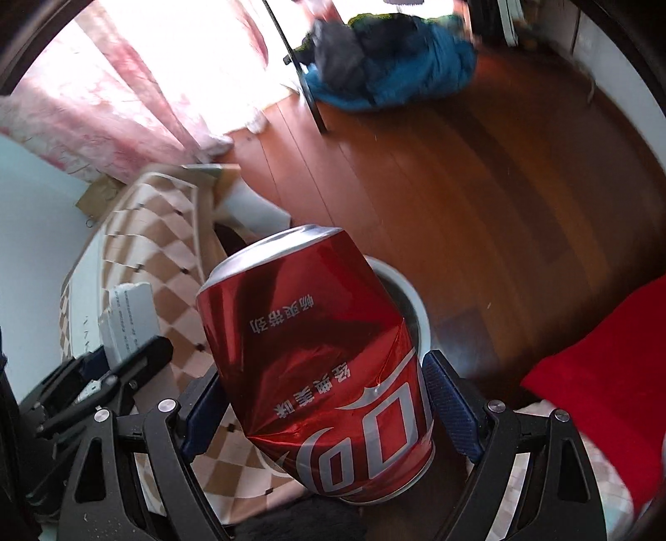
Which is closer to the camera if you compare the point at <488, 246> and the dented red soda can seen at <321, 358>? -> dented red soda can seen at <321, 358>
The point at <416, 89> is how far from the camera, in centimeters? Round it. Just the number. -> 60
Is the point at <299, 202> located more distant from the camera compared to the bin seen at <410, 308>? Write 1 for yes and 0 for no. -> 1
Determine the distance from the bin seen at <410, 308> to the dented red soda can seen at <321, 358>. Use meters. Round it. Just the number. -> 0.28
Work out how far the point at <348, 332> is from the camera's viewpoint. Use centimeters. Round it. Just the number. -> 9
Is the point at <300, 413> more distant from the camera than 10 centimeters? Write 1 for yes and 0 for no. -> 0
